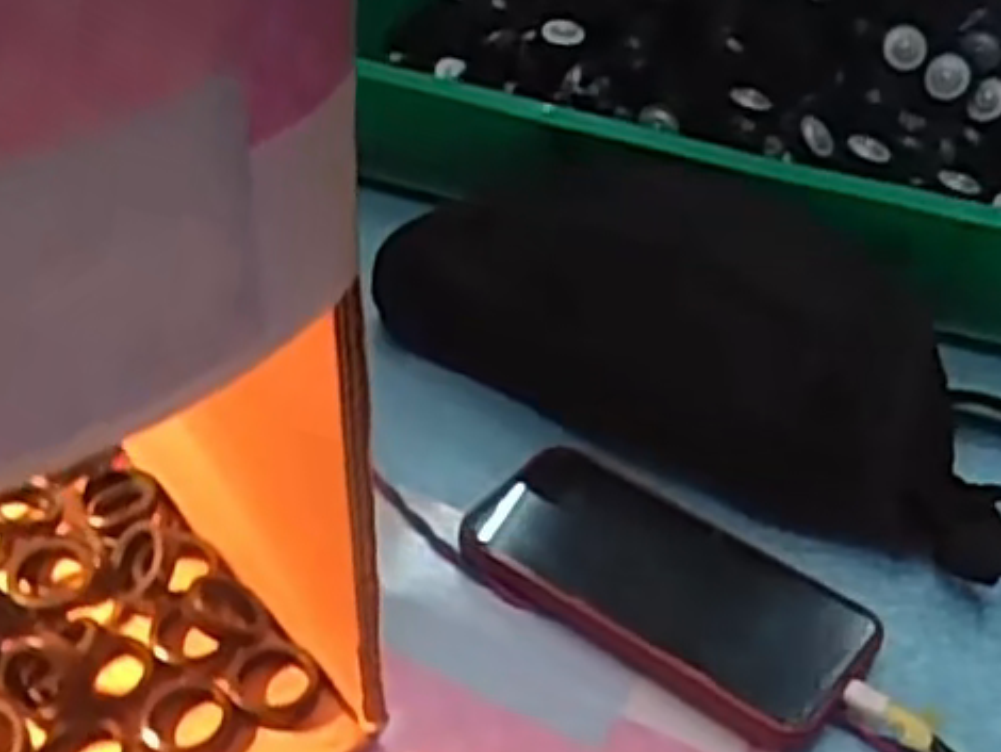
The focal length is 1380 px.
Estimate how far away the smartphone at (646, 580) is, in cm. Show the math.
Edges: (493, 489), (840, 698)
Real size across the line of sight ≈ 16.4 cm
Size in the image = √((840 - 493)² + (698 - 489)²) = 405 px
Distance = focal length · real size / size in the image = 1380 · 16.4 / 405 = 55.9 cm
